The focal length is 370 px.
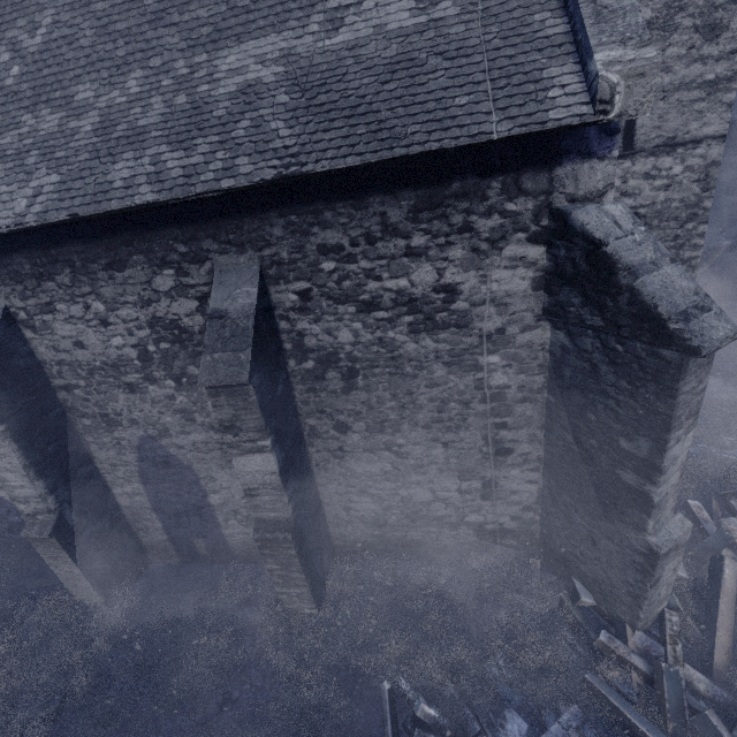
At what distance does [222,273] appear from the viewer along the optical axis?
5.03 m

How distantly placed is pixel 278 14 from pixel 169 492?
776 centimetres

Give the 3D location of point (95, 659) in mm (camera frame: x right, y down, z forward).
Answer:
(-4572, 4861, 6160)

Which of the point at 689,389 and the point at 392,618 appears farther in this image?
the point at 392,618

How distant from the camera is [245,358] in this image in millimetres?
4488

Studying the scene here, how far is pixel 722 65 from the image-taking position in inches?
207

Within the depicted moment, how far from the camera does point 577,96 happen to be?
3.48 m

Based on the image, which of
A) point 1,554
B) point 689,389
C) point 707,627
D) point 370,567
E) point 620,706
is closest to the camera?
point 689,389

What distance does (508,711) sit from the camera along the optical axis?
492cm

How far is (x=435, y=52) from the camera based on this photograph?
157 inches

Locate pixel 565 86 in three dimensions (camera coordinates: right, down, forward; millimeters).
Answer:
(1895, -2701, 3535)

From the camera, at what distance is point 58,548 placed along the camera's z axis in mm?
6402

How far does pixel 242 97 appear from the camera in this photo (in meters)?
4.43

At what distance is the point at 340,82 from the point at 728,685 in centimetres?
873

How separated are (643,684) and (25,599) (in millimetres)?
11302

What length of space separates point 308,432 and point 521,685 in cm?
474

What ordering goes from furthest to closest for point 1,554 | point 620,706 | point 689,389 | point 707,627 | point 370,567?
point 1,554
point 370,567
point 707,627
point 620,706
point 689,389

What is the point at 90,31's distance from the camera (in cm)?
517

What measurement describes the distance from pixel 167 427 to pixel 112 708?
414cm

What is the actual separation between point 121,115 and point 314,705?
8359 mm

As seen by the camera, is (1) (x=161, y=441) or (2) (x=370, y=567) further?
(2) (x=370, y=567)

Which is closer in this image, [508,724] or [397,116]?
[397,116]

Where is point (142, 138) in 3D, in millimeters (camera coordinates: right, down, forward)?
(-2814, -2857, 4582)
